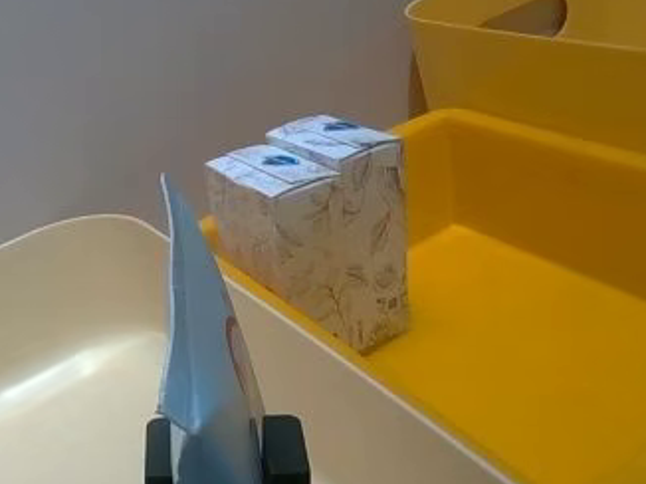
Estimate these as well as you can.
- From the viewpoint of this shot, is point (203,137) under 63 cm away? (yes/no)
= yes
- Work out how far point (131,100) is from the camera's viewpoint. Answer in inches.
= 16.0
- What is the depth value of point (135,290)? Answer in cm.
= 40.7
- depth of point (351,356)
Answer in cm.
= 26.5
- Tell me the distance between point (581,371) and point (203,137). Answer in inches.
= 8.9
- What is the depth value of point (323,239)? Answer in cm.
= 33.8
